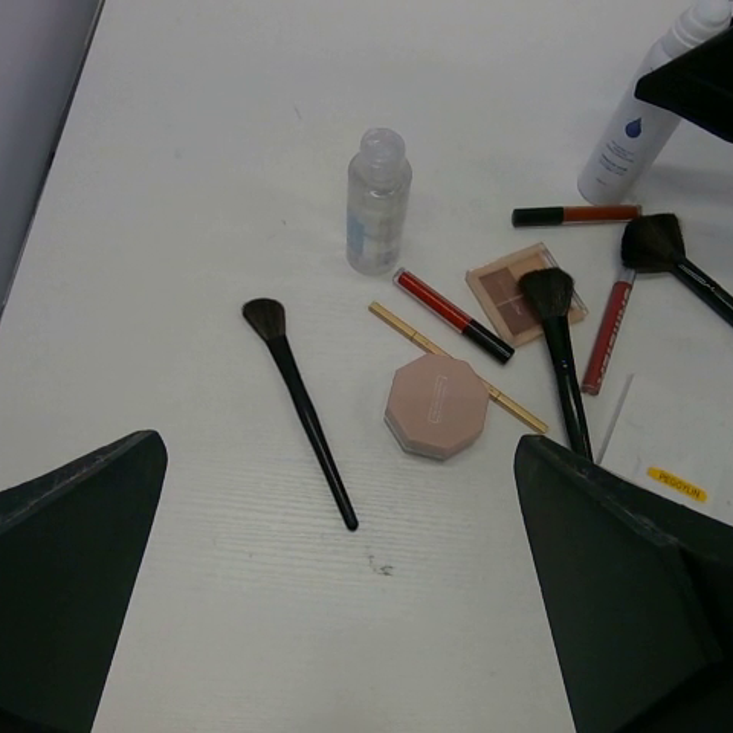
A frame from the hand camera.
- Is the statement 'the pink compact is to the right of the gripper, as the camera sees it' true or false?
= true
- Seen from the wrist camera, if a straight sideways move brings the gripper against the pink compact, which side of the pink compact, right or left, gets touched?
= left
